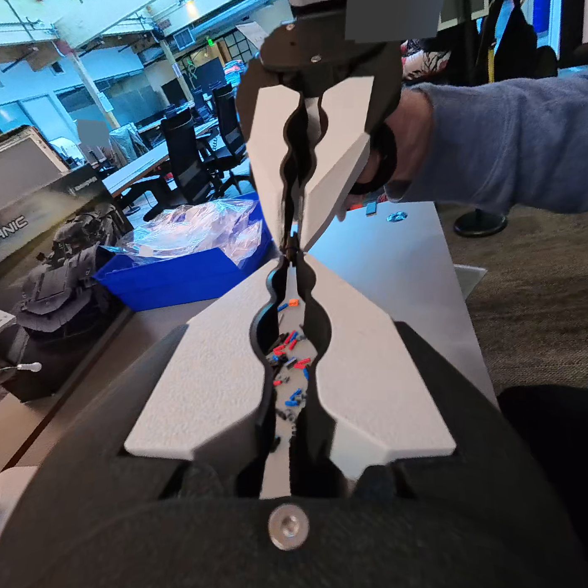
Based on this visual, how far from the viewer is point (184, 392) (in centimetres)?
7.4

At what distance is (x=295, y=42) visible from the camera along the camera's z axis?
0.635ft

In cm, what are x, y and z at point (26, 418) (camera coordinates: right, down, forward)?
(-41.4, 19.1, 52.0)

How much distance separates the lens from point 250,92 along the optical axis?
18.8 centimetres

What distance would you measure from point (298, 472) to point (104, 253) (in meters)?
0.599

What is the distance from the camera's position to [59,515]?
54 millimetres

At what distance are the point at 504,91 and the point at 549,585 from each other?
32.8 centimetres

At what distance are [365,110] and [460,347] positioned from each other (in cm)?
26.9

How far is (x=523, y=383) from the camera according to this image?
1069mm

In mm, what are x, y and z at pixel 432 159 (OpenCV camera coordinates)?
(112, -110, 273)

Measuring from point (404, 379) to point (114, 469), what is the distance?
0.201ft

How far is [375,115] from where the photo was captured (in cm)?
16.0

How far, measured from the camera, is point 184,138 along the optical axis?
7.749ft

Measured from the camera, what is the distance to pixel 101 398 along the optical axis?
0.240ft

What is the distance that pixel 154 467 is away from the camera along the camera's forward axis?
6.1cm

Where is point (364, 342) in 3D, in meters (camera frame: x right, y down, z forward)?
(0.018, 0.012, 0.088)
